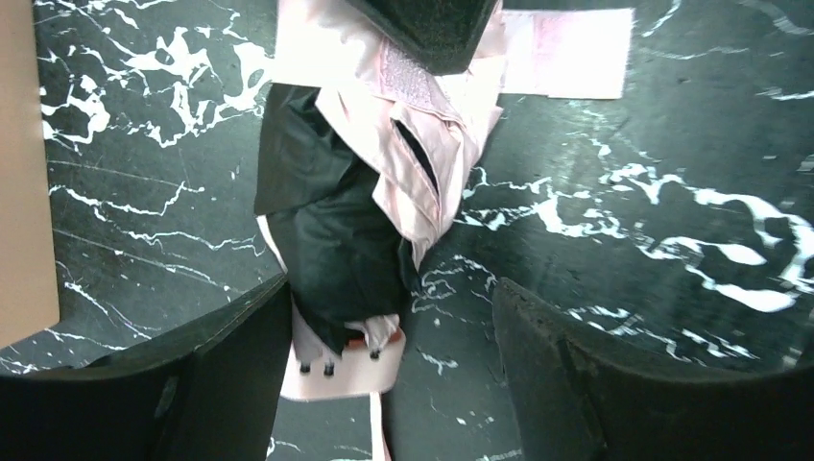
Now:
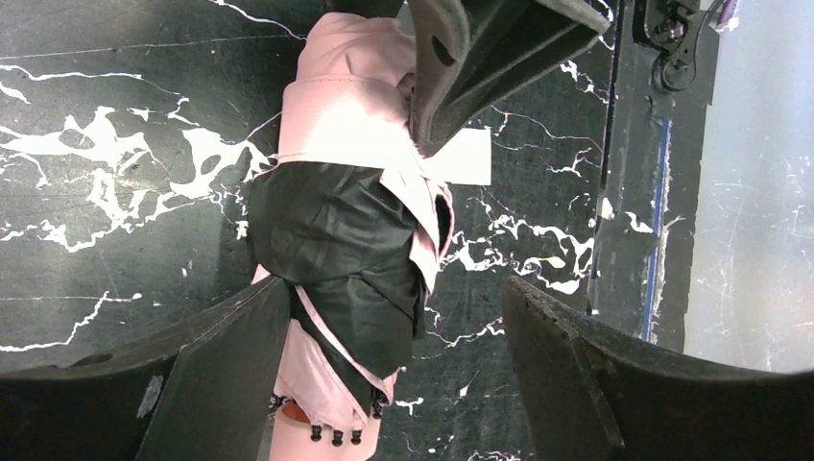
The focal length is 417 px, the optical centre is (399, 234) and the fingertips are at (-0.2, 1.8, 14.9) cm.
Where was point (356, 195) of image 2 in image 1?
[289, 118]
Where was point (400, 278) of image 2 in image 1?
[353, 217]
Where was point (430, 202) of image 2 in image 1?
[378, 129]
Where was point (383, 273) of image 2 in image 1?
[329, 209]
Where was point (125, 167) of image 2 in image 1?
[194, 80]
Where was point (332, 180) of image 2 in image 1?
[276, 100]
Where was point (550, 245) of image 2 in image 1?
[732, 224]
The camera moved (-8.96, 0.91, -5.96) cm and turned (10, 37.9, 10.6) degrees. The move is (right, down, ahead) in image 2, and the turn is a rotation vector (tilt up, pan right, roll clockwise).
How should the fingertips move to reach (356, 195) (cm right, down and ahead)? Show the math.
In image 1: (289, 118)
Lens distortion: small
Corrected for the turn = (289, 118) rotated by (-10, -37.9, -10.6) degrees = (-161, 221)
Parallax in x = -161 − 356 = -517 px
Pixels from centre = -161 − 399 = -560 px
Depth = (focal length × move right − pixels from centre × move ahead) / parallax = (417 × (-8.96) − (-560) × (-5.96)) / (-517) = (-3736.32 − 3337.6) / (-517) = -7073.92 / (-517) = 13.7 cm
Right of the camera = (x − centre x) × depth / focal length = (356 − 399) × 13.7 / 417 = -1.4 cm
Down from the camera = (y − centre y) × depth / focal length = (195 − 234) × 13.7 / 417 = -1.3 cm
Offset = (right, down, depth) − fingertips = (-1.4, -1.3, 13.7) − (-0.2, 1.8, 14.9) = (-1.2, -3.1, -1.2) cm
Between the fingers? no
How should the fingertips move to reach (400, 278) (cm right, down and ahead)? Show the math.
In image 1: (353, 217)
Lens distortion: small
Corrected for the turn = (353, 217) rotated by (-10, -37.9, -10.6) degrees = (-4, 347)
Parallax in x = -4 − 400 = -404 px
Pixels from centre = -4 − 399 = -403 px
Depth = (focal length × move right − pixels from centre × move ahead) / parallax = (417 × (-8.96) − (-403) × (-5.96)) / (-404) = (-3736.32 − 2401.88) / (-404) = -6138.2 / (-404) = 15.2 cm
Right of the camera = (x − centre x) × depth / focal length = (400 − 399) × 15.2 / 417 = 0.0 cm
Down from the camera = (y − centre y) × depth / focal length = (278 − 234) × 15.2 / 417 = 1.6 cm
Offset = (right, down, depth) − fingertips = (0.0, 1.6, 15.2) − (-0.2, 1.8, 14.9) = (0.2, -0.2, 0.3) cm
Between the fingers? yes
